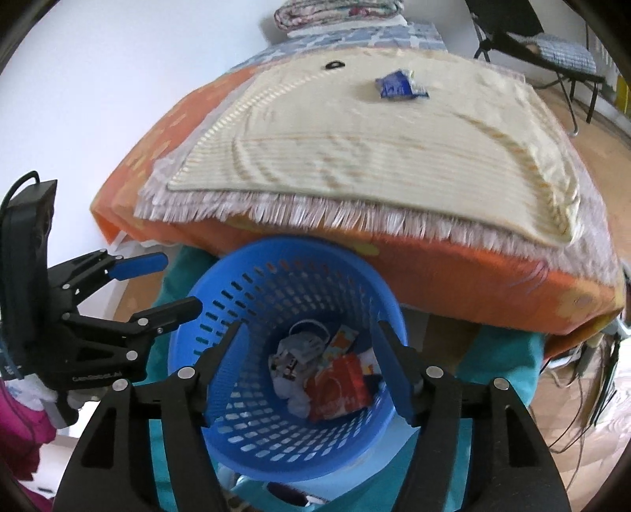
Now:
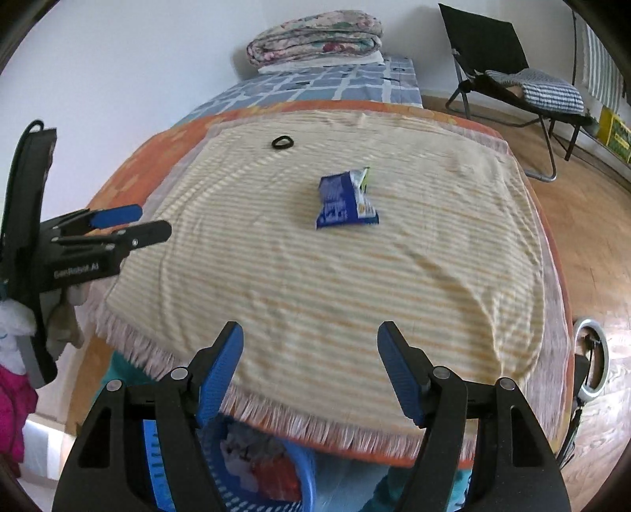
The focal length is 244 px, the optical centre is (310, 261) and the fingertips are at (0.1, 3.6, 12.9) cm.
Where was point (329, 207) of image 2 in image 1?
[389, 85]
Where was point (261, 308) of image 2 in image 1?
[344, 143]
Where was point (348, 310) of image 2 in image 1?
[419, 139]
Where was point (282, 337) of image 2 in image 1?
[368, 156]
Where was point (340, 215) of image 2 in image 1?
[398, 90]
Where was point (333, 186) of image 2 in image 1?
[389, 77]
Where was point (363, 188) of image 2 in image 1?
[413, 77]
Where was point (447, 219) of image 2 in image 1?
[480, 104]
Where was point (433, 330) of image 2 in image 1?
[489, 156]
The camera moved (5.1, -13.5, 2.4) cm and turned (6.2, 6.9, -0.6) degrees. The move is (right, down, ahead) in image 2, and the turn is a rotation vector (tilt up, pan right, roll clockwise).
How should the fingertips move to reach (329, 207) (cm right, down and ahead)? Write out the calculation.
Match in image 1: (389, 85)
Lens distortion: too large to triangulate
Estimated depth ≈ 24.3 cm
Right of the camera ≈ 2.0 cm
Down from the camera ≈ -5.5 cm
From the fingertips = (right, down, depth) - fingertips = (2.0, -5.5, 24.3) - (0.1, 3.6, 12.9) = (1.9, -9.1, 11.4) cm
Between the fingers? no
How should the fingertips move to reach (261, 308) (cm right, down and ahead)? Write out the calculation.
Match in image 1: (344, 143)
Lens distortion: too large to triangulate
Estimated depth ≈ 21.0 cm
Right of the camera ≈ -4.4 cm
Down from the camera ≈ 4.2 cm
From the fingertips = (right, down, depth) - fingertips = (-4.4, 4.2, 21.0) - (0.1, 3.6, 12.9) = (-4.5, 0.6, 8.1) cm
Between the fingers? no
